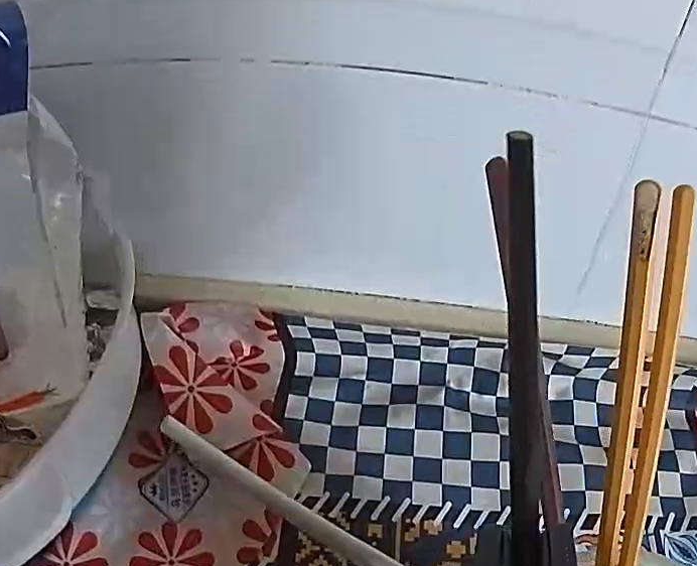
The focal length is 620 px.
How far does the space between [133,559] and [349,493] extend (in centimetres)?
11.4

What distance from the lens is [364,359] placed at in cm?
34.7

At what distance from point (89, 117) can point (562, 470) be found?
0.298 meters

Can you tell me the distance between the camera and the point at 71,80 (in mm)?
262

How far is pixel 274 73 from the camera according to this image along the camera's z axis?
0.251 m

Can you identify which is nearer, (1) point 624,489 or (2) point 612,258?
(1) point 624,489

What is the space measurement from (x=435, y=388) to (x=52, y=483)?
8.23 inches

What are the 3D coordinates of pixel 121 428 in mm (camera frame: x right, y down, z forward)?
(-102, 57, 253)

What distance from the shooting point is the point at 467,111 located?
0.248 m

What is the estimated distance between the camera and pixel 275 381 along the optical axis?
1.126 feet

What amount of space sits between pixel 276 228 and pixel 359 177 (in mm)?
52

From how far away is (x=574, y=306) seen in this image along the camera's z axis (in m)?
0.311

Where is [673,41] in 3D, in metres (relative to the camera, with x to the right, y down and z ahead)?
(0.117, -0.100, 0.205)

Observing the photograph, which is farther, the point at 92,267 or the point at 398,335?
the point at 398,335

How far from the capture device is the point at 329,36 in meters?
0.236

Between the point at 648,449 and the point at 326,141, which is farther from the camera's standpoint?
the point at 326,141

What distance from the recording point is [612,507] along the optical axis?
0.163 m

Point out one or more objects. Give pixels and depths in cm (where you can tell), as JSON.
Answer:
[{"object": "white chopstick", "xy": [297, 512]}, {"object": "white bowl", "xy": [66, 476], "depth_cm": 20.9}, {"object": "black chopstick", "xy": [522, 305]}]
